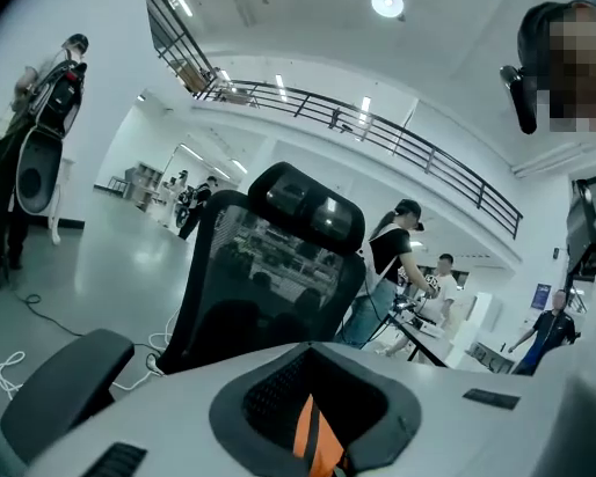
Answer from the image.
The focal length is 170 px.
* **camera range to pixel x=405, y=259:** 0.90 meters.
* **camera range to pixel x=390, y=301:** 0.96 meters.
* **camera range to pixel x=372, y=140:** 2.66 meters.
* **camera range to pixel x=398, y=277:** 1.00 meters.
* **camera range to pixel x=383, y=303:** 0.95 meters.
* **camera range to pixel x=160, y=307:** 1.21 meters.
